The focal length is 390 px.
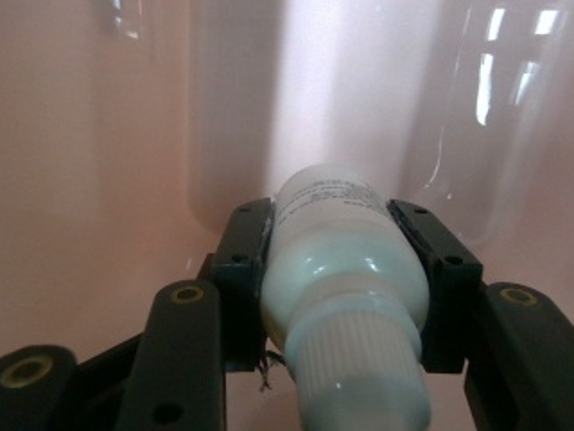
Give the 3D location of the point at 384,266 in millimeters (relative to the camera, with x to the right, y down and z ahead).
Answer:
(18, 9, 72)

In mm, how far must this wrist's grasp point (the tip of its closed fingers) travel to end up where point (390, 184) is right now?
73

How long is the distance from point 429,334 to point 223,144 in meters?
0.119

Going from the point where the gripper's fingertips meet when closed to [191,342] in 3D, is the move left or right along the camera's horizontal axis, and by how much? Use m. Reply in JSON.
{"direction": "left", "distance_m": 0.024}

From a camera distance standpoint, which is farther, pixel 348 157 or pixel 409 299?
pixel 348 157

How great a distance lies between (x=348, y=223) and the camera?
0.249ft

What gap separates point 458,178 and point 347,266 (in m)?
0.121

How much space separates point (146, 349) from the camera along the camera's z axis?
0.059 meters

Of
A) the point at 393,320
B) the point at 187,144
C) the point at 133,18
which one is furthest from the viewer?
the point at 187,144

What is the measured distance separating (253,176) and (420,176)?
0.073 metres

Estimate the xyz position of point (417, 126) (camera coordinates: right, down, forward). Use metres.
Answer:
(0.054, -0.037, 0.162)

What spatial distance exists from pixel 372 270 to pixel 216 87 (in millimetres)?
116

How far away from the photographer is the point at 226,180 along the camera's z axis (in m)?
0.174

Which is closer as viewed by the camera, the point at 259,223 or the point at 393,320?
the point at 393,320

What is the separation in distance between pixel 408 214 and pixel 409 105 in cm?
8.1

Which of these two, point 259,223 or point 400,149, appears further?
point 400,149

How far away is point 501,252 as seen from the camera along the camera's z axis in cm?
18.0

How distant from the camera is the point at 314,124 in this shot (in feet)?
0.536

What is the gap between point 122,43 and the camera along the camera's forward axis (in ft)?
0.485

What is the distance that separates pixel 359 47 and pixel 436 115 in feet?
0.139

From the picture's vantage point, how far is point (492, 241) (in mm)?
180

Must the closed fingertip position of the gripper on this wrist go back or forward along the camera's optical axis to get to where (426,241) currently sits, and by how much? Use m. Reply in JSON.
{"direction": "back", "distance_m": 0.029}

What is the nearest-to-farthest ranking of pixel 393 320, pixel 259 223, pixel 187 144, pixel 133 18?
pixel 393 320 → pixel 259 223 → pixel 133 18 → pixel 187 144

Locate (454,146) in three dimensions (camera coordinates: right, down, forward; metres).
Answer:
(0.071, -0.029, 0.165)

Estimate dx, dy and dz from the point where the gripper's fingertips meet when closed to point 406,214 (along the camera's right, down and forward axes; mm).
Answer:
(19, -7, -17)

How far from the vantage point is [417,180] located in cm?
17.1

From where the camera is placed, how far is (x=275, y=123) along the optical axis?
16.4 cm
